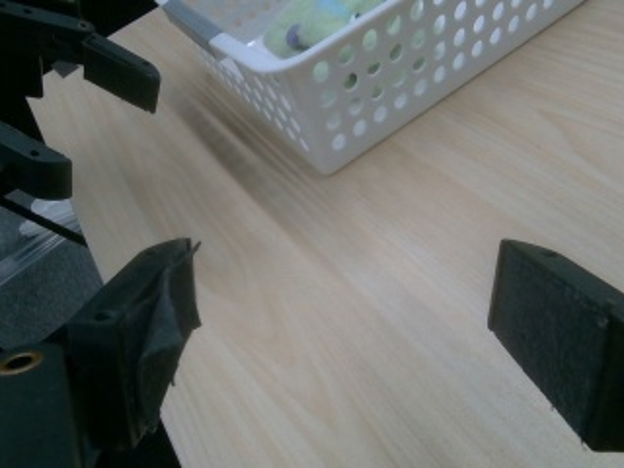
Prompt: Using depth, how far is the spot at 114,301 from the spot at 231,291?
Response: About 0.162 metres.

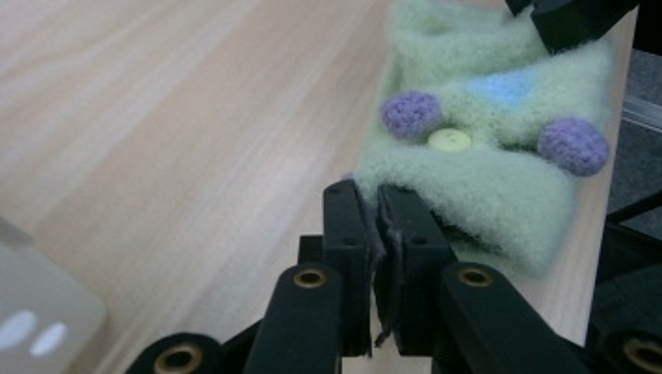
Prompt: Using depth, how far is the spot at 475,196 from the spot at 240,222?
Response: About 0.095 metres.

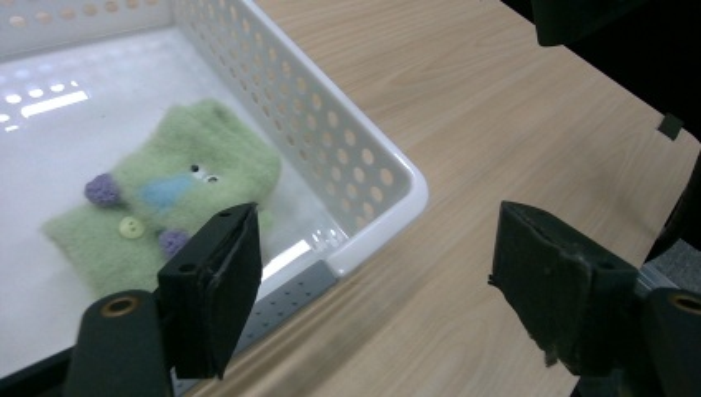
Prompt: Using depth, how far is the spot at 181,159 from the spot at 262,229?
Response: About 0.064 metres.

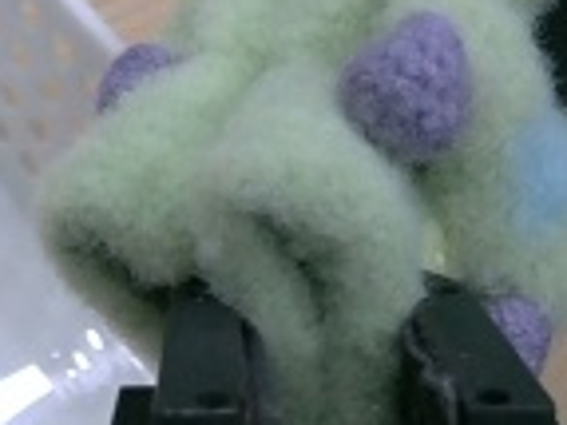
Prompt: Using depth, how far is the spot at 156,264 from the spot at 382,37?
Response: About 0.035 metres.

